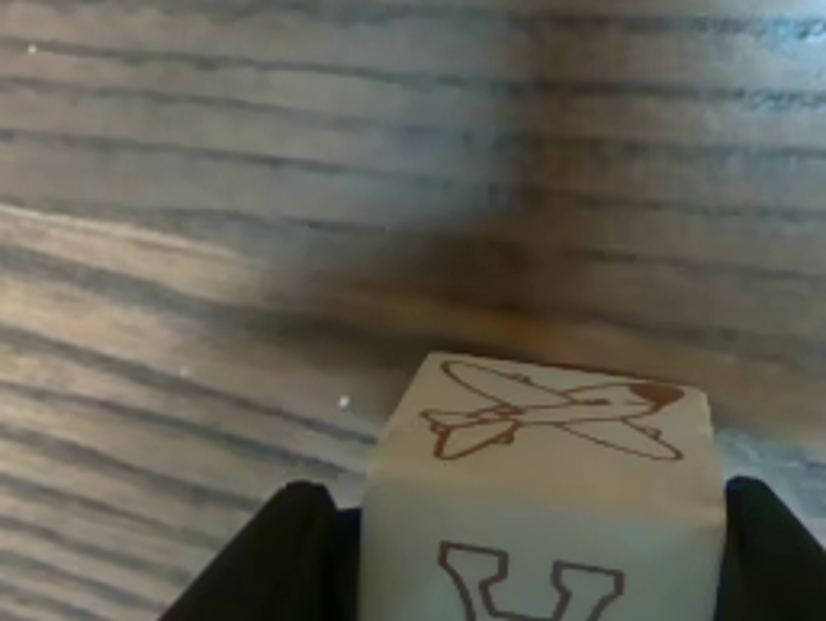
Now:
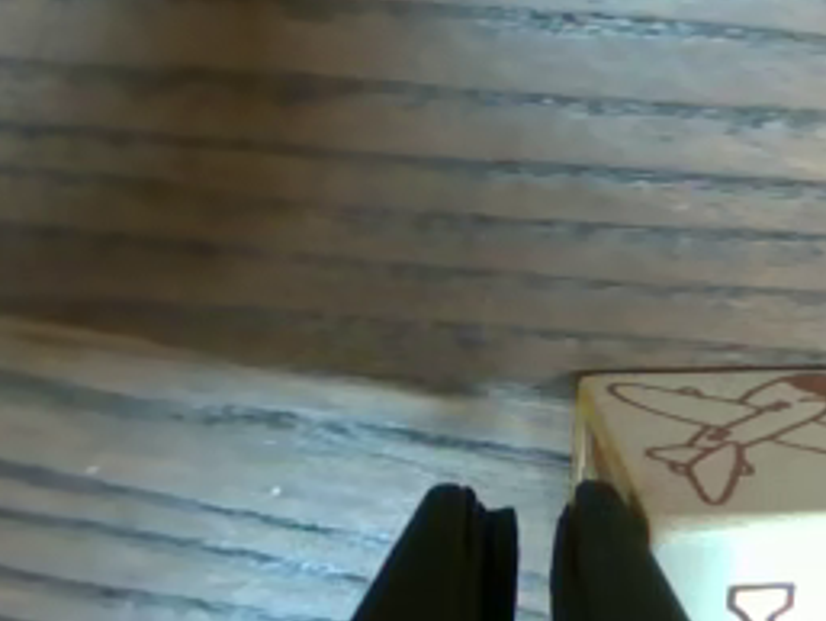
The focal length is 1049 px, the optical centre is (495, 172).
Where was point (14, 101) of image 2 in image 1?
[123, 33]
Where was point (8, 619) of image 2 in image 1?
[114, 509]
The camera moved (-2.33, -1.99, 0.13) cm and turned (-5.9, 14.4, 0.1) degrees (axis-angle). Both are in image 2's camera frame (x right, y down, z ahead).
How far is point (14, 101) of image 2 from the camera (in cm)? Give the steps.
In image 1: (123, 33)
Lens distortion: small
With the camera's turn undone = (123, 33) rotated by (5.9, -14.4, -0.1) degrees = (-224, -106)
Parallax in x = -224 - 14 = -238 px
Pixels from centre = -224 - 495 = -719 px
Depth = (focal length * move right - pixels from centre * move ahead) / parallax = (1049 * (-2.33) - (-719) * 0.13) / (-238) = (-2444.17 - (-93.47)) / (-238) = -2350.7 / (-238) = 9.9 cm
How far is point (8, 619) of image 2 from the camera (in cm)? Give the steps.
In image 1: (114, 509)
Lens distortion: small
With the camera's turn undone = (114, 509) rotated by (5.9, -14.4, -0.1) degrees = (-204, 431)
Parallax in x = -204 - 8 = -212 px
Pixels from centre = -204 - 495 = -699 px
Depth = (focal length * move right - pixels from centre * move ahead) / parallax = (1049 * (-2.33) - (-699) * 0.13) / (-212) = (-2444.17 - (-90.87)) / (-212) = -2353.3 / (-212) = 11.1 cm
